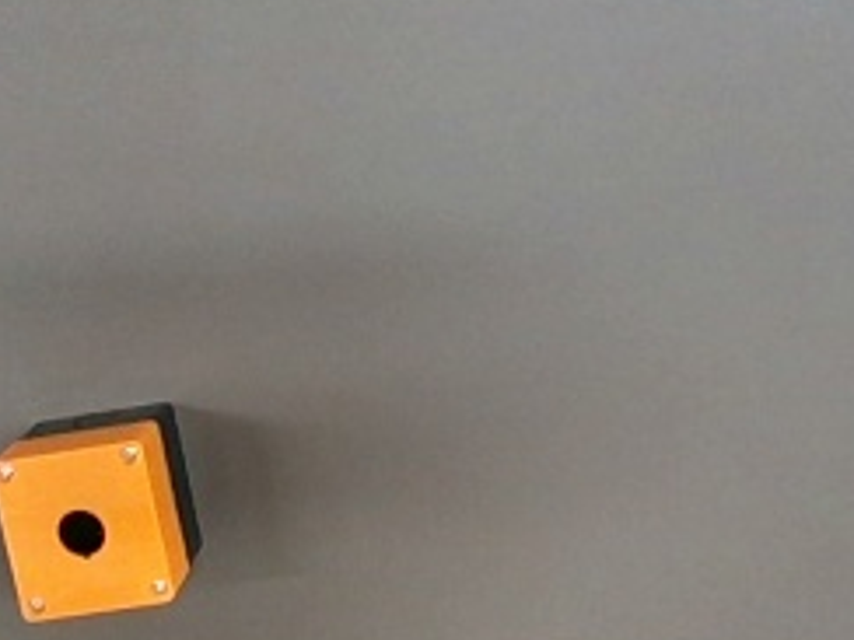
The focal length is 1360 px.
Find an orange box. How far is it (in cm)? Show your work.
Position in the image: (92, 491)
Opposite edges: (1, 534), (190, 496)
Span in pixels = √((190 - 1)² + (534 - 496)²) = 193 px
True span ≈ 8.6 cm
Depth = focal length · true span / span in pixels = 1360 · 8.6 / 193 = 60.6 cm
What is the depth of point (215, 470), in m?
0.671
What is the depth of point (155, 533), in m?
0.612
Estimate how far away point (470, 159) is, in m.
0.641
